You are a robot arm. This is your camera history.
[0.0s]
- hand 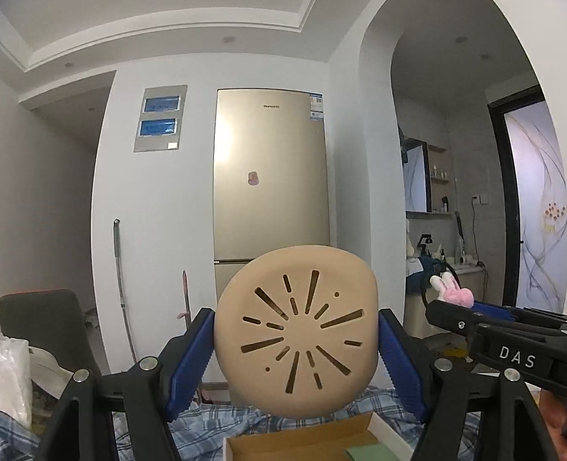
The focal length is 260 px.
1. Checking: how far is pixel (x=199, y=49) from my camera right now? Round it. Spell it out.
one hundred fifty-two centimetres
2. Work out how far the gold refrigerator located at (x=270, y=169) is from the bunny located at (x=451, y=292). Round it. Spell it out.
one hundred three centimetres
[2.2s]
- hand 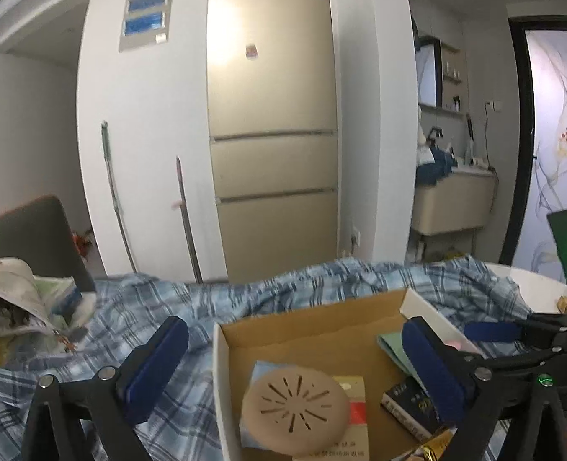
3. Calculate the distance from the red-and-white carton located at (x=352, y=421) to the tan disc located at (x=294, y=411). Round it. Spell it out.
five centimetres
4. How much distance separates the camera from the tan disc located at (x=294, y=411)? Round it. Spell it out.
fifteen centimetres
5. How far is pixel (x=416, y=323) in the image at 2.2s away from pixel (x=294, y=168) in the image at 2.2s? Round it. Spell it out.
ninety-eight centimetres
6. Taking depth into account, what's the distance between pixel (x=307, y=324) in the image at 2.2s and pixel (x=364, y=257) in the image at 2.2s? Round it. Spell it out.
one hundred twenty-six centimetres
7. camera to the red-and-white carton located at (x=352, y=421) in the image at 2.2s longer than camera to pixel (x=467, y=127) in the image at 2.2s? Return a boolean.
false
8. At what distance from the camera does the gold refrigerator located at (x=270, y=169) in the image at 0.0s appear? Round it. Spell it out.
one hundred twelve centimetres
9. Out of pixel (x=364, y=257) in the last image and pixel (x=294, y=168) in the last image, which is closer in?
pixel (x=294, y=168) in the last image
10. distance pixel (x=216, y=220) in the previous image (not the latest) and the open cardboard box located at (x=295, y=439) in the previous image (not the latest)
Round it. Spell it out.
ninety-one centimetres
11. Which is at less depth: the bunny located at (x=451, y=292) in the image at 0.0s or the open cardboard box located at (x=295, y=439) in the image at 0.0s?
the bunny
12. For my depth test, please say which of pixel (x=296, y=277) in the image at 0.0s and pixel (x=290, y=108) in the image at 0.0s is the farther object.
pixel (x=290, y=108) in the image at 0.0s
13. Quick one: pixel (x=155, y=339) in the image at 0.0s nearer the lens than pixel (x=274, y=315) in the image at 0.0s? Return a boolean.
false
